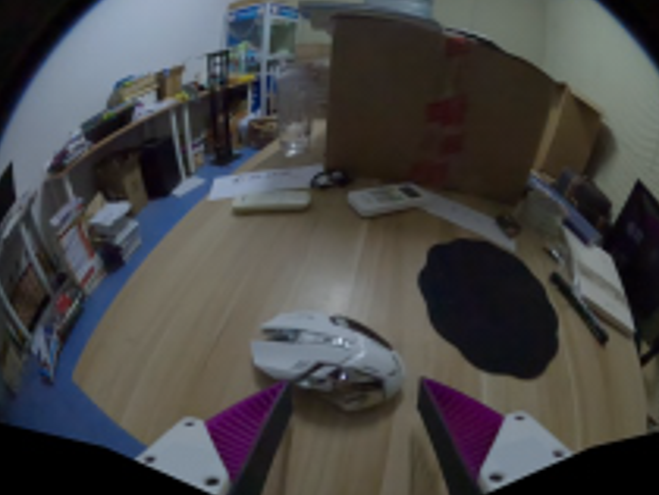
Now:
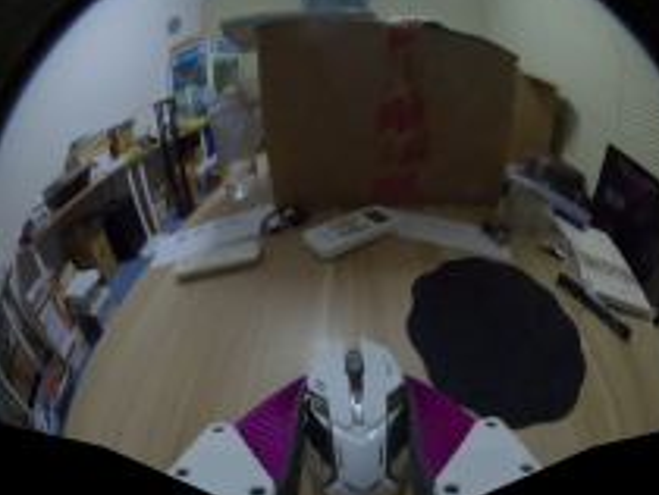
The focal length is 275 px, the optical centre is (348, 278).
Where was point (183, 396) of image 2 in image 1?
[232, 299]
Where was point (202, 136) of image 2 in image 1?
[249, 91]
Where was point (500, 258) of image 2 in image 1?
[505, 247]
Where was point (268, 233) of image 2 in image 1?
[317, 188]
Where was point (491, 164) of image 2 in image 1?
[515, 169]
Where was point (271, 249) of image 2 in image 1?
[319, 200]
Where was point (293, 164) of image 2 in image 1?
[347, 136]
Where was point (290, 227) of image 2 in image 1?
[336, 186]
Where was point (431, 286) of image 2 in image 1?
[443, 255]
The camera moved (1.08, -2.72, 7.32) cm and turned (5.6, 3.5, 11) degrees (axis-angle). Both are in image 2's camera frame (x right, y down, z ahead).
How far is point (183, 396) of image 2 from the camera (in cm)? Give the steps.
In image 1: (232, 299)
Lens distortion: too large to triangulate
Depth by eye ≈ 18.5 cm
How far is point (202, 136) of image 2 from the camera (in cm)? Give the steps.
In image 1: (249, 91)
Lens distortion: too large to triangulate
Depth by eye ≈ 240.9 cm
